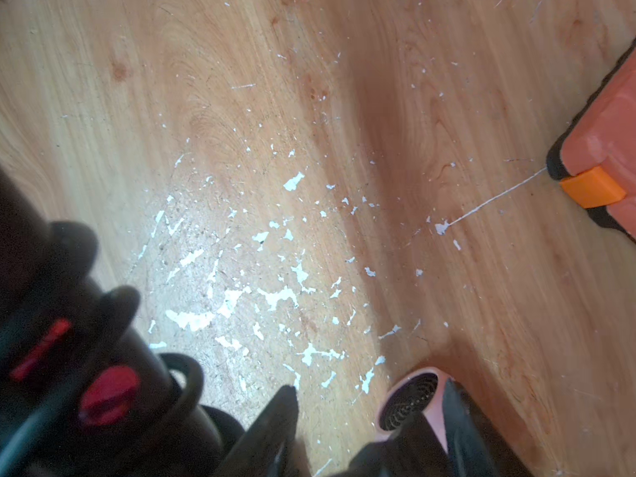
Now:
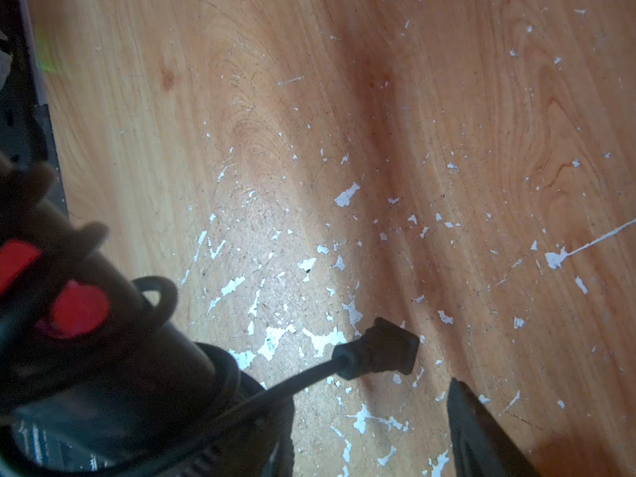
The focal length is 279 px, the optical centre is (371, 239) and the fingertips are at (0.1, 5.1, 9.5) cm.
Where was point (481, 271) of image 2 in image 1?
[394, 238]
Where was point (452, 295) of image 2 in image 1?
[375, 255]
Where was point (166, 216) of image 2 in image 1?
[120, 197]
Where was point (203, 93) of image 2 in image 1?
[158, 88]
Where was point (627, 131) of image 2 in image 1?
[482, 145]
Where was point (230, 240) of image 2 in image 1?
[188, 218]
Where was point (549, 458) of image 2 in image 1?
[440, 361]
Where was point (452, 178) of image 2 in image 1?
[373, 172]
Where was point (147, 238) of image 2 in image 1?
[99, 218]
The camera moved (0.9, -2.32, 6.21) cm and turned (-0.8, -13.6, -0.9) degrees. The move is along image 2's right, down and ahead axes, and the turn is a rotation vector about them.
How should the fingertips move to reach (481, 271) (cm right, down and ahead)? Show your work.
Match in image 1: (394, 238)
Lens distortion: small
Corrected for the turn = (394, 238) rotated by (0.8, 13.6, 0.9) degrees = (463, 235)
Parallax in y = 235 - 271 = -36 px
Pixels from centre = 235 - 239 = -4 px
Depth = (focal length · move down - pixels from centre · move ahead) / parallax = (279 · (-2.32) - (-4) · 6.21) / (-36) = (-647.28 - (-24.84)) / (-36) = -622.44 / (-36) = 17.3 cm
Right of the camera = (x - centre x) · depth / focal length = (481 - 371) · 17.3 / 279 = 6.8 cm
Down from the camera = (y - centre y) · depth / focal length = (271 - 239) · 17.3 / 279 = 2.0 cm
Offset = (right, down, depth) - fingertips = (6.8, 2.0, 17.3) - (0.1, 5.1, 9.5) = (6.7, -3.1, 7.8) cm
Is that point where the fingertips would close? no
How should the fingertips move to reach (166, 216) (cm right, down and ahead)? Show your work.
Match in image 1: (120, 197)
Lens distortion: small
Corrected for the turn = (120, 197) rotated by (0.8, 13.6, 0.9) degrees = (221, 197)
Parallax in x = 221 - 166 = 55 px
Pixels from centre = 221 - 371 = -150 px
Depth = (focal length · move right - pixels from centre · move ahead) / parallax = (279 · 0.9 - (-150) · 6.21) / 55 = (251.1 - (-931.5)) / 55 = 1182.6 / 55 = 21.5 cm
Right of the camera = (x - centre x) · depth / focal length = (166 - 371) · 21.5 / 279 = -15.8 cm
Down from the camera = (y - centre y) · depth / focal length = (216 - 239) · 21.5 / 279 = -1.8 cm
Offset = (right, down, depth) - fingertips = (-15.8, -1.8, 21.5) - (0.1, 5.1, 9.5) = (-15.9, -6.9, 12.0) cm
Is that point where the fingertips would close? no
